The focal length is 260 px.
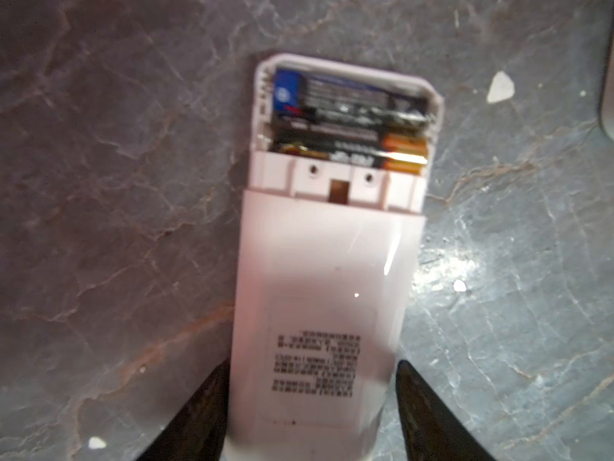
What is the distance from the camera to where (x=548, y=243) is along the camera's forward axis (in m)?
0.09

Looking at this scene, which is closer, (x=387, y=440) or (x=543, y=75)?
(x=543, y=75)

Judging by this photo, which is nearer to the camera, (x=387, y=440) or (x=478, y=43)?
(x=478, y=43)

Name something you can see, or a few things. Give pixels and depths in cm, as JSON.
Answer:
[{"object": "grey bench", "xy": [67, 200], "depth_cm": 8.6}]

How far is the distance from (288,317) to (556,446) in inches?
5.31

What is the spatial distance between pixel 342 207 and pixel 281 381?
0.172 ft

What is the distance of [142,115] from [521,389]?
16.9 centimetres

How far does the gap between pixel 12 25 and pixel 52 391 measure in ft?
0.38

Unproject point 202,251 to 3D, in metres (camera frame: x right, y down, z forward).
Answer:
(-0.036, 0.007, 0.090)

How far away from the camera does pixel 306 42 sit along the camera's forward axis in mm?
78

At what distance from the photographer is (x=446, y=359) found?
0.329 ft

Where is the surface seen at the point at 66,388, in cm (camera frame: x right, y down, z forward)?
(-9.1, 5.6, 10.0)

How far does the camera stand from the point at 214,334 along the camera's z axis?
0.10 meters

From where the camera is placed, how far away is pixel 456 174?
0.281 ft

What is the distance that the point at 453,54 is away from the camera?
79 millimetres

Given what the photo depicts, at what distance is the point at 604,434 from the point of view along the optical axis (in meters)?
0.11

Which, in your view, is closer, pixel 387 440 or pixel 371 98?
pixel 371 98

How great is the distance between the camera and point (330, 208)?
71 mm
